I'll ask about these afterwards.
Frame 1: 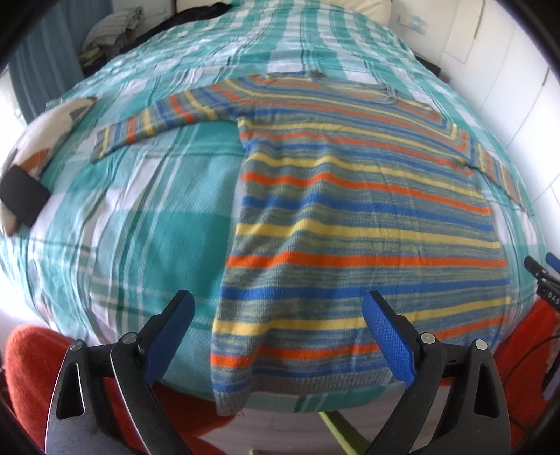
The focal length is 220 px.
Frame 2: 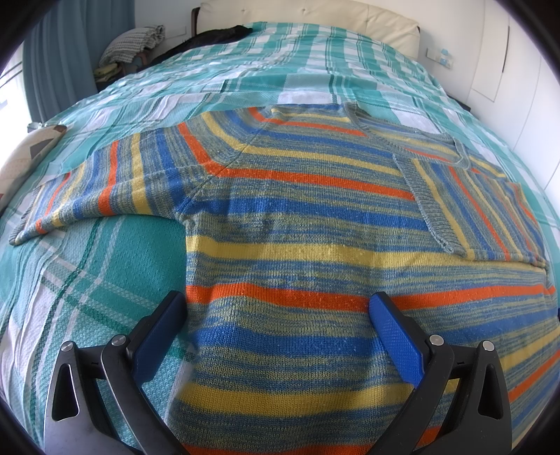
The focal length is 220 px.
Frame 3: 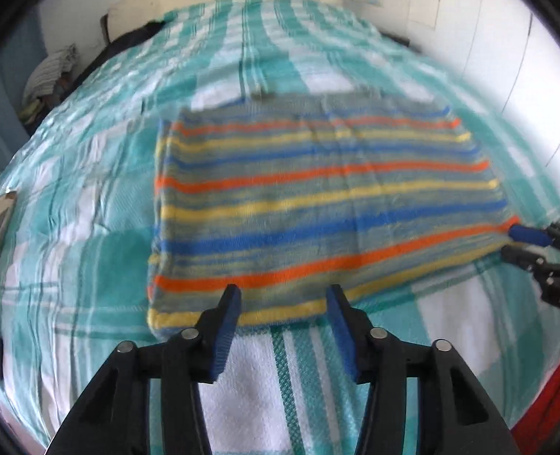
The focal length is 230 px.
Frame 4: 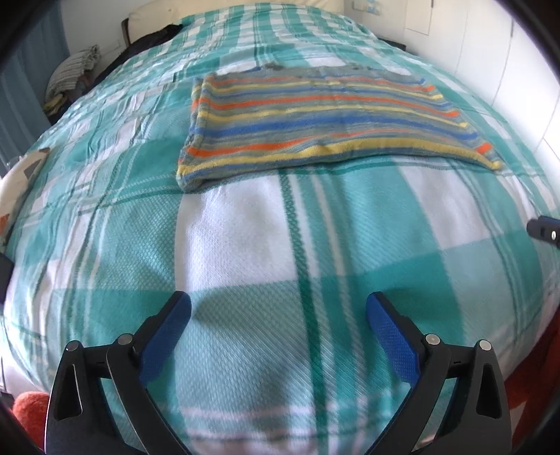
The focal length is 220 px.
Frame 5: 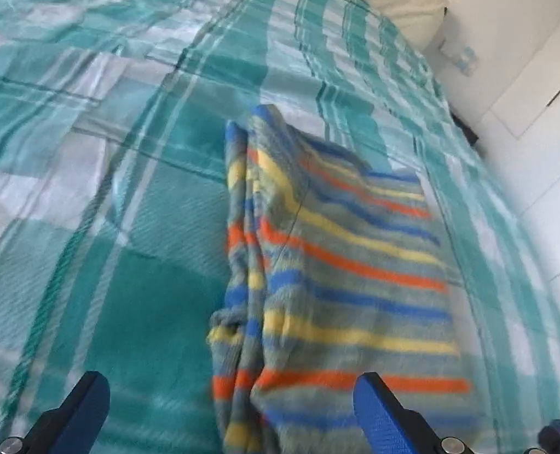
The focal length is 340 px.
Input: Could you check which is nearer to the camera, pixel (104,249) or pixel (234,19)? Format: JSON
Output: {"estimate": "pixel (104,249)"}
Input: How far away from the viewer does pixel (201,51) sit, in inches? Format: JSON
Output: {"estimate_in": 15}
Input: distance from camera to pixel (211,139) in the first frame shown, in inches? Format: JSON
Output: {"estimate_in": 9}
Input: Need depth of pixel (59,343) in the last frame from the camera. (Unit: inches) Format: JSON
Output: {"estimate_in": 4}
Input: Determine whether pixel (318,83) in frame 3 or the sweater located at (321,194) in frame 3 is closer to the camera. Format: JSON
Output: {"estimate": "sweater located at (321,194) in frame 3"}
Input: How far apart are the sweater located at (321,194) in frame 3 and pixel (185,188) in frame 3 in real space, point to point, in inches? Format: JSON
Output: {"estimate_in": 5}
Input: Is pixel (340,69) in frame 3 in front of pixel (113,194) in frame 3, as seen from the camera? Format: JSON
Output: {"estimate": false}
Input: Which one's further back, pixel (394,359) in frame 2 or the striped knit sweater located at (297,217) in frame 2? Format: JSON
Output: {"estimate": "striped knit sweater located at (297,217) in frame 2"}
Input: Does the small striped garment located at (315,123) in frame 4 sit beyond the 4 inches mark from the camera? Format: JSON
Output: {"estimate": true}
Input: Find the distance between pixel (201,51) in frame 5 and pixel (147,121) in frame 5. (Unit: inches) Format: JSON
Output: {"estimate_in": 8}
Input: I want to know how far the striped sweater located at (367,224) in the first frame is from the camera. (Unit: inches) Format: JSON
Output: {"estimate_in": 7}
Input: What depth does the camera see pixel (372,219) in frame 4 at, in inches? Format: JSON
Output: {"estimate_in": 5}
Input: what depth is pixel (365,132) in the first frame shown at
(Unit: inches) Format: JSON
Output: {"estimate_in": 10}
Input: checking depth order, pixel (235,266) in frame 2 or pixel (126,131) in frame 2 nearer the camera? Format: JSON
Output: {"estimate": "pixel (235,266) in frame 2"}
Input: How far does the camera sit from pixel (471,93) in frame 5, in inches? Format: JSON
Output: {"estimate_in": 69}
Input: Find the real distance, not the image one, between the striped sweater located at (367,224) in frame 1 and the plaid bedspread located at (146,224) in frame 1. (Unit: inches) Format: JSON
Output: {"estimate_in": 8}
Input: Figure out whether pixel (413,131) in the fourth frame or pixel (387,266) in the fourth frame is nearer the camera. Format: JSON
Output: {"estimate": "pixel (387,266) in the fourth frame"}
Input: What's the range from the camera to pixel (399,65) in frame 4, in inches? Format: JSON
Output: {"estimate_in": 14}
